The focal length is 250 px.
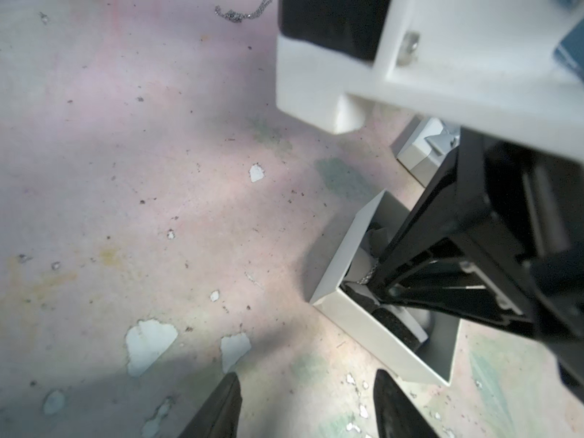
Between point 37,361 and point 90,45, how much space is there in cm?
14.9

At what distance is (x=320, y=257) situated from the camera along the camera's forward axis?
0.143 metres

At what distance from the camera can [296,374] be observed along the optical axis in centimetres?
11.4

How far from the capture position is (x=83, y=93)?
0.443 ft

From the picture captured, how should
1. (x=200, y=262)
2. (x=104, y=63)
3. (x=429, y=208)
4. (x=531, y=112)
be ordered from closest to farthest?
(x=531, y=112) → (x=429, y=208) → (x=200, y=262) → (x=104, y=63)

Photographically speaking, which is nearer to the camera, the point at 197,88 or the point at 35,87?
the point at 35,87

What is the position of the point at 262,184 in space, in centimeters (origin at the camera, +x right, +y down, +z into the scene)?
(-1.7, -1.9, 15.0)

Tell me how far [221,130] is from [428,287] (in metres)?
0.140

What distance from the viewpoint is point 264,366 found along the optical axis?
0.364 ft

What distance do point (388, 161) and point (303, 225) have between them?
10.0 cm

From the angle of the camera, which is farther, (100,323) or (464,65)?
(100,323)

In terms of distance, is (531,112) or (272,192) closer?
(531,112)

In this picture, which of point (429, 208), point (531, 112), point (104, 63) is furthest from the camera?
point (104, 63)

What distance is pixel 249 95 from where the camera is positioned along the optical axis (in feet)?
0.571

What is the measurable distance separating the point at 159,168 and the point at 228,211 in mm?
40

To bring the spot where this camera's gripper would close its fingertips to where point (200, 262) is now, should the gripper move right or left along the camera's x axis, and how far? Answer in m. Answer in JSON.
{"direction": "left", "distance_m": 0.050}

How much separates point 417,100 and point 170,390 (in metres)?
0.126

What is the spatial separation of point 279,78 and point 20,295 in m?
0.119

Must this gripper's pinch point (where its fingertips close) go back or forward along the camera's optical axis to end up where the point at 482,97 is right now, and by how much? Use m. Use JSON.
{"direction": "back", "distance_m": 0.037}

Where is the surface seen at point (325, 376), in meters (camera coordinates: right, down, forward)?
(0.017, 0.074, 0.118)

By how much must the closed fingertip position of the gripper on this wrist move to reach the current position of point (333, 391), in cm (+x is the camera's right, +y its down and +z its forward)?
(1.5, 2.4, 2.5)

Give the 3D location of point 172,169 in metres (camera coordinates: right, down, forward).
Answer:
(-0.062, -0.024, 0.134)

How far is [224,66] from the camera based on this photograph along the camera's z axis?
0.177 meters

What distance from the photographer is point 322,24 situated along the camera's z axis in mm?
66

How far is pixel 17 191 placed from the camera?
0.355ft

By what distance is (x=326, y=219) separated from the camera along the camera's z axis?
0.510 ft

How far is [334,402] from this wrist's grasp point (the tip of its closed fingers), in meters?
0.040
